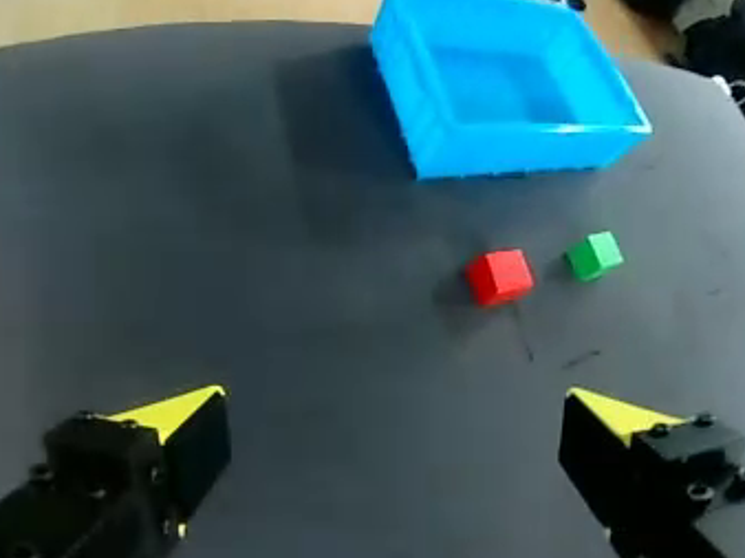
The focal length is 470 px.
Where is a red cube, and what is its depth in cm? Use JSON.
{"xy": [497, 276], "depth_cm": 30.4}
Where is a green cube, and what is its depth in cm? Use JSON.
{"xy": [596, 254], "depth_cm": 34.0}
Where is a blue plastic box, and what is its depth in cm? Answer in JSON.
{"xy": [501, 84], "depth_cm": 43.6}
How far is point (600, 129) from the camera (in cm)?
34.7
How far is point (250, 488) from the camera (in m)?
0.223
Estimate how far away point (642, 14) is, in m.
2.406
